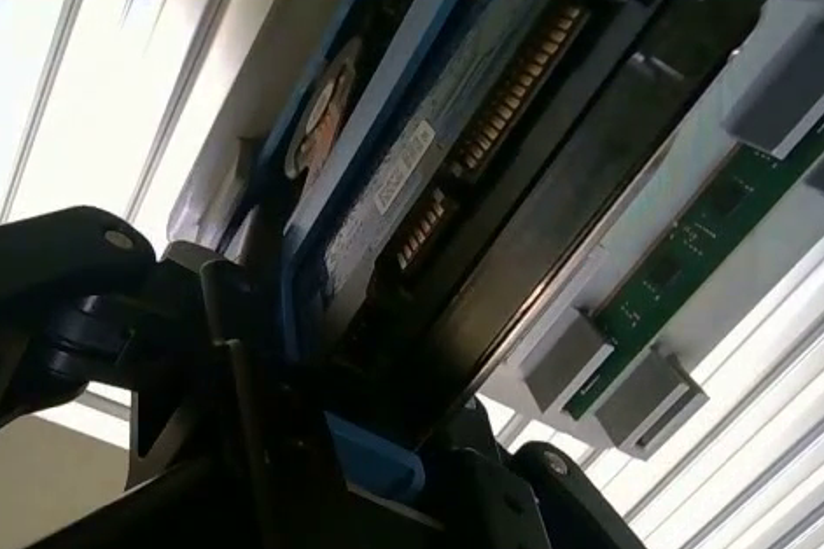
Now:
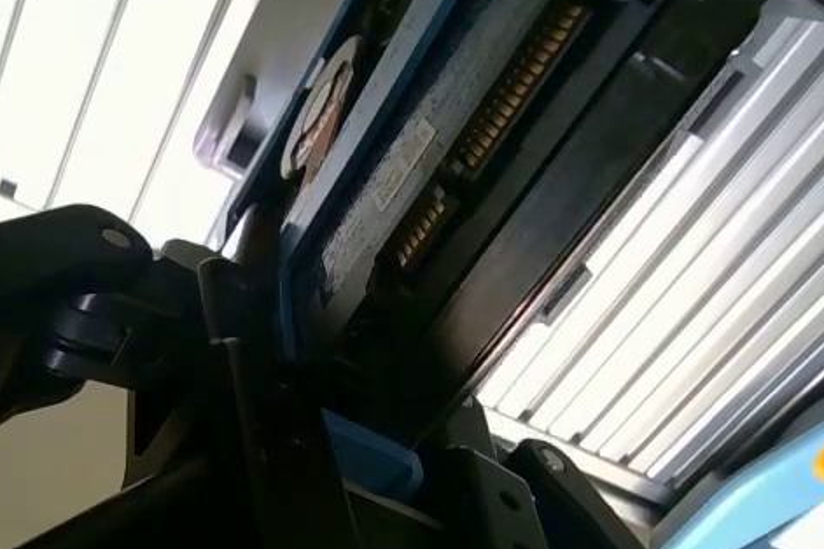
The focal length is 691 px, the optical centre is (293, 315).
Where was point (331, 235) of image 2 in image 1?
moved
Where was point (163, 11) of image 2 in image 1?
[121, 47]
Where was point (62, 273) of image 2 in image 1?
on the gripper
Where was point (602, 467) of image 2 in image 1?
out of view
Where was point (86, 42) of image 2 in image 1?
[15, 90]
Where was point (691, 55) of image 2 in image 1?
on the gripper
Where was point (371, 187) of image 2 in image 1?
moved
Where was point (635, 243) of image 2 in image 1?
[752, 347]
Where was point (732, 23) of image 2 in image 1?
on the gripper
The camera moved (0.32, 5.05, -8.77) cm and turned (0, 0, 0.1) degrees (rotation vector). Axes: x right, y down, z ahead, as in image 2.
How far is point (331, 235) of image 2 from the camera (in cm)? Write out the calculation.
In image 1: it moved, so can't triangulate
Depth by eye ≈ 12.4 cm
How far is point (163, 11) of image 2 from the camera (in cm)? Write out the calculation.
In image 1: (121, 47)
Lens distortion: small
With the camera's turn undone = (121, 47) rotated by (0, 0, -0.1) degrees = (121, 47)
Shift in x = 121 − 163 = -42 px
Pixels from centre = 121 − 293 = -172 px
Depth = (focal length × move right − pixels from centre × move ahead) ÷ shift = (691 × 0.32 − (-172) × (-8.77)) ÷ (-42) = (221.12 − 1508.44) ÷ (-42) = -1287.32 ÷ (-42) = 30.7 cm
